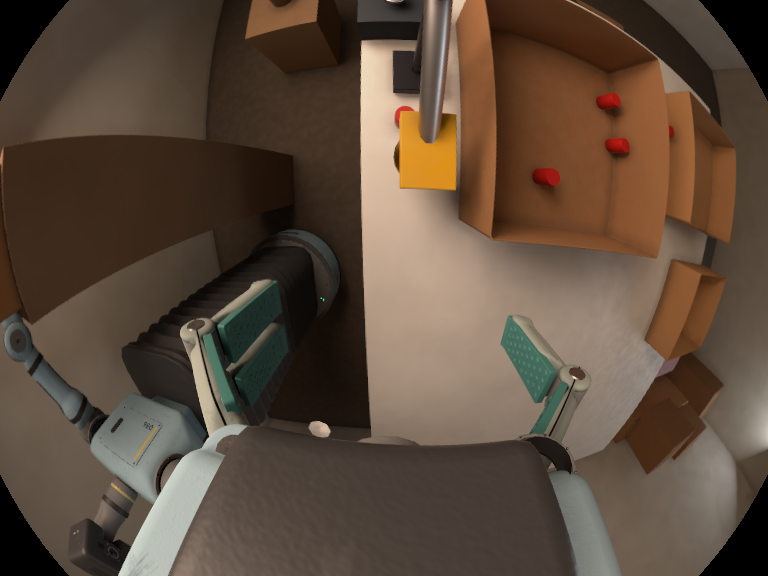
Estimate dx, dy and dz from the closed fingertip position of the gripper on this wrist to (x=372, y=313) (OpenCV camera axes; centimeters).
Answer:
(-3.7, 5.1, 57.4)

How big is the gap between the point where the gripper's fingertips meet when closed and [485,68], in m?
0.463

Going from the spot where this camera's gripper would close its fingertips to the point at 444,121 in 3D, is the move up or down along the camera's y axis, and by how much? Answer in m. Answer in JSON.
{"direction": "up", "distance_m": 0.282}

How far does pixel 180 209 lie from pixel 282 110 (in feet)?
3.193

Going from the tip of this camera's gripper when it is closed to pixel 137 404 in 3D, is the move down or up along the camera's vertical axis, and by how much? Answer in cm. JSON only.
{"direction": "down", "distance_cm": 24.3}

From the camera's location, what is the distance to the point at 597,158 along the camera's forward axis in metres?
0.492

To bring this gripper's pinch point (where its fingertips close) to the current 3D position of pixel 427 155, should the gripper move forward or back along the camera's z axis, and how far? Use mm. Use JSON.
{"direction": "forward", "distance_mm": 231}

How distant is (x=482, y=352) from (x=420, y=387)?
0.778ft

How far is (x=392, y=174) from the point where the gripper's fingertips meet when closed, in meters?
0.514

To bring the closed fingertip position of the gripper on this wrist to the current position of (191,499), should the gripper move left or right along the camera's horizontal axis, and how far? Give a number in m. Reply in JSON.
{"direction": "left", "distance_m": 0.036}

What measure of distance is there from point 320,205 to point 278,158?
35.4cm

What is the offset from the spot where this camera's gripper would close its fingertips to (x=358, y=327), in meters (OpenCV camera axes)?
(-0.164, 0.228, 1.460)

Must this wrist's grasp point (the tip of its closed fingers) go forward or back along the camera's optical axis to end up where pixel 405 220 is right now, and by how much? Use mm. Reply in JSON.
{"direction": "forward", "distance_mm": 471}

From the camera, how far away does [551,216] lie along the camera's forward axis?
57.4 centimetres

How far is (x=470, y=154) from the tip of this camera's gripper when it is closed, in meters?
0.471

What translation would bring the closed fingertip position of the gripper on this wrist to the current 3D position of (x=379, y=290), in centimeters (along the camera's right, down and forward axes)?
(-1.7, -1.3, 54.6)

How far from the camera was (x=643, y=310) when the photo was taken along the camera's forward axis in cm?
68.3

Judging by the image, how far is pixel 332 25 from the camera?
73.6cm

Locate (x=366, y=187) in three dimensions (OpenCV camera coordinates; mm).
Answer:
(-41, -236, 573)

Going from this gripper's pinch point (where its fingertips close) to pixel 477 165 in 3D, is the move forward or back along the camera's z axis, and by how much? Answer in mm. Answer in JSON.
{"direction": "forward", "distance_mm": 293}
